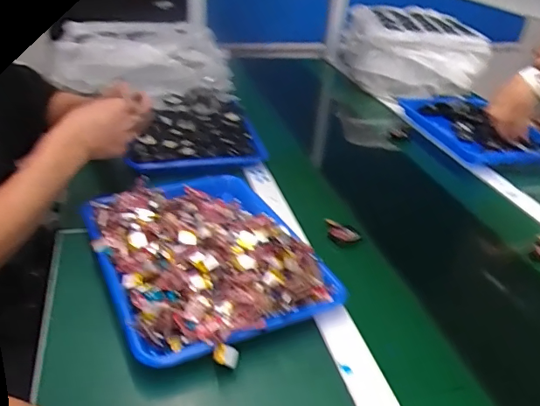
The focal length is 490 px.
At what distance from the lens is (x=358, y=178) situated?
1.659m

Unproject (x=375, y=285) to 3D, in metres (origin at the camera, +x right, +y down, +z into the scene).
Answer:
(0.142, 0.112, 0.666)

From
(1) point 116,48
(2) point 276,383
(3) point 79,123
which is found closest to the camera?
(2) point 276,383

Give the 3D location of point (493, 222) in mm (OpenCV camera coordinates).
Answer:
(504, 44, 1113)

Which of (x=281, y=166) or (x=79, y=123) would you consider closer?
(x=79, y=123)

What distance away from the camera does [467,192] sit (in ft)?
3.542

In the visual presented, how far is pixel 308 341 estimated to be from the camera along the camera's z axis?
1.731ft

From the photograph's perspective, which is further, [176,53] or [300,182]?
[300,182]

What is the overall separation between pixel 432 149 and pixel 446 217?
572mm

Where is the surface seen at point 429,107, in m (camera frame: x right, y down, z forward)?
(0.367, -0.220, 1.135)

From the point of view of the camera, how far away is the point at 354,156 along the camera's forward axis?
158.3 cm

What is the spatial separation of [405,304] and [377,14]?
40.50 inches

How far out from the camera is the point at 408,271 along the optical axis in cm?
167.6

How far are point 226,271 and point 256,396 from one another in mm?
138

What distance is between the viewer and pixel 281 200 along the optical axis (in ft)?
2.716

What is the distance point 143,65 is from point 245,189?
47.5 cm

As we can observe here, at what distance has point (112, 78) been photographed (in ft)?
3.213

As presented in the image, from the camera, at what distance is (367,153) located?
5.093 feet

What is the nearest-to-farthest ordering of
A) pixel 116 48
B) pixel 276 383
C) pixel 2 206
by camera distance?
pixel 276 383
pixel 2 206
pixel 116 48

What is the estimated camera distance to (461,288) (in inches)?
58.32

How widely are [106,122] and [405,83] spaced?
87.1 cm

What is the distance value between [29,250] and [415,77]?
103.1 cm

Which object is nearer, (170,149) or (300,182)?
(170,149)
